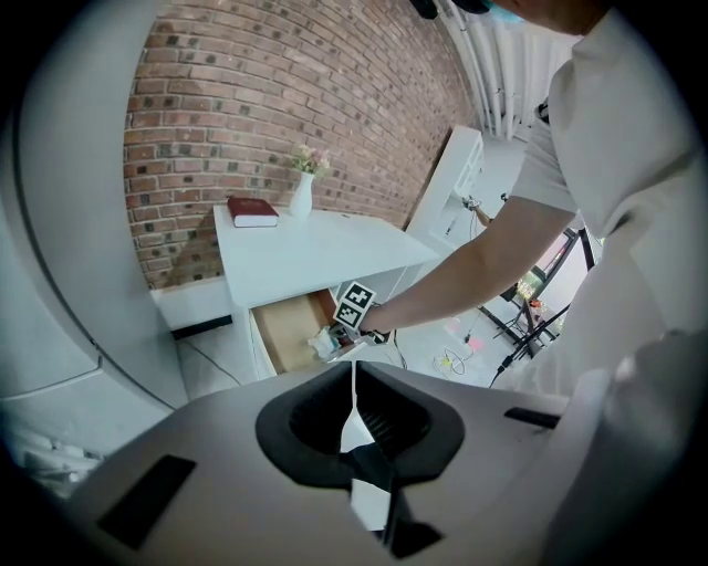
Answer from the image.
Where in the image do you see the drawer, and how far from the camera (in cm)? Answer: (287, 333), 54.4 centimetres
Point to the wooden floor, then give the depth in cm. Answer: I'd need a view that shows the wooden floor, and this one doesn't.
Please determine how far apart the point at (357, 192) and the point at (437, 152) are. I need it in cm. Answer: About 114.2 centimetres apart.
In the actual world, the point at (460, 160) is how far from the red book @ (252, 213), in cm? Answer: That's roughly 184.7 centimetres.
